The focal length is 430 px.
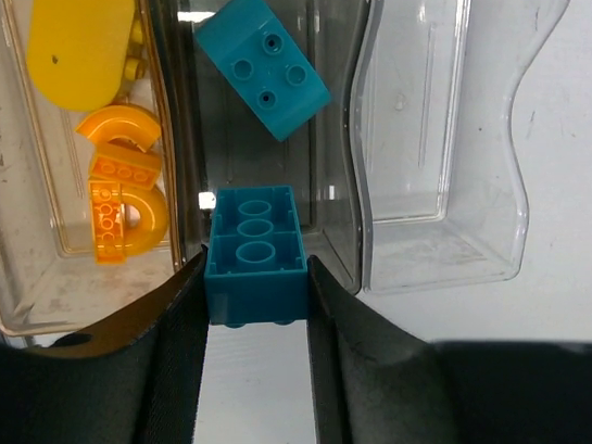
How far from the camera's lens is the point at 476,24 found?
22.7 cm

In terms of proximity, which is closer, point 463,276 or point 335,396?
point 335,396

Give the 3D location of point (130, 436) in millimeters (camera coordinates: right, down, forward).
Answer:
(-26, 34, 67)

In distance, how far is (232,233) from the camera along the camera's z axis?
6.04 inches

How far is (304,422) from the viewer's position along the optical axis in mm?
317

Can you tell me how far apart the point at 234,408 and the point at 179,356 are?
0.229 meters

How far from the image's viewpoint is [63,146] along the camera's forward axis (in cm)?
21.1

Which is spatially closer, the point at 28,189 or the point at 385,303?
the point at 28,189

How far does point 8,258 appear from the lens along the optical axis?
0.180 metres

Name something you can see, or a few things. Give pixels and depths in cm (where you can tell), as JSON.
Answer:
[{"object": "teal brick", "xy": [256, 258], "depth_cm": 14.1}, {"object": "clear tray", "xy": [440, 113]}, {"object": "smoky tray", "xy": [177, 113], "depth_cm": 17.8}]

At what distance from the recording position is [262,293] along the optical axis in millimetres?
129

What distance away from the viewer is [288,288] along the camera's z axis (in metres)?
0.129

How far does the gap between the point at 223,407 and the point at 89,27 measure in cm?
25.0

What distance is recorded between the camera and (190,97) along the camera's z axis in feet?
0.698

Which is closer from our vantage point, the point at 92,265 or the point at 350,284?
the point at 350,284

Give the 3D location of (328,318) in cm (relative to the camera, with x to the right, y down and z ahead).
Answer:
(0.7, 2.0, 9.0)

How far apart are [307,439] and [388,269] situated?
0.182m

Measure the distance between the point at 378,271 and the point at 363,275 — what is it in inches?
0.74
